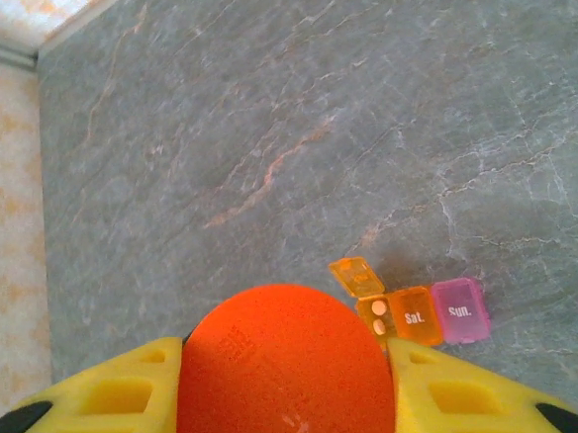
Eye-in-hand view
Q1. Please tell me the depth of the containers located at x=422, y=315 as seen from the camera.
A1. 262mm

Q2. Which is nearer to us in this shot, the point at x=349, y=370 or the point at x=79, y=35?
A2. the point at x=349, y=370

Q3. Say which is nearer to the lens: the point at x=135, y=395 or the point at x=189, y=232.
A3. the point at x=135, y=395

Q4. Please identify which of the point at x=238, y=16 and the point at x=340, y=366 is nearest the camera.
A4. the point at x=340, y=366

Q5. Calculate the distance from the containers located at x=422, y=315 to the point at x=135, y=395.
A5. 228mm

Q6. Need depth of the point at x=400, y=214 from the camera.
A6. 294mm

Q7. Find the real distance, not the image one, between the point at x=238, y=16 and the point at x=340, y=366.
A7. 395mm

